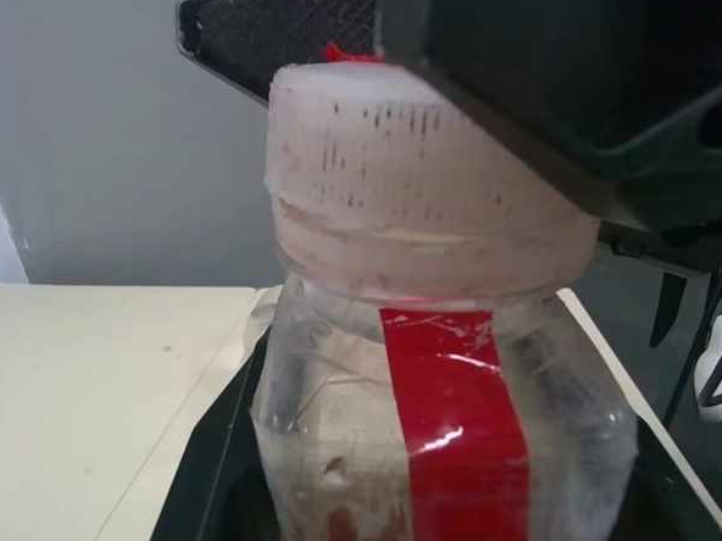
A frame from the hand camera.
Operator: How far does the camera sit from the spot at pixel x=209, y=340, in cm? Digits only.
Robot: 51.2
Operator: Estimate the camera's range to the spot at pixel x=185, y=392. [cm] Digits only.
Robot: 43.2
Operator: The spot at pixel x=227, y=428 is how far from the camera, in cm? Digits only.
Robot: 6.5
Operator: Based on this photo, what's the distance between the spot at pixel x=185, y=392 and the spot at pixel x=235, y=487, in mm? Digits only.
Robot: 410
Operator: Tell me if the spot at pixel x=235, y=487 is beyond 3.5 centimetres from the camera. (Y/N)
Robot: Y
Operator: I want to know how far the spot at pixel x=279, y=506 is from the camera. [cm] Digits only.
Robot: 6.0
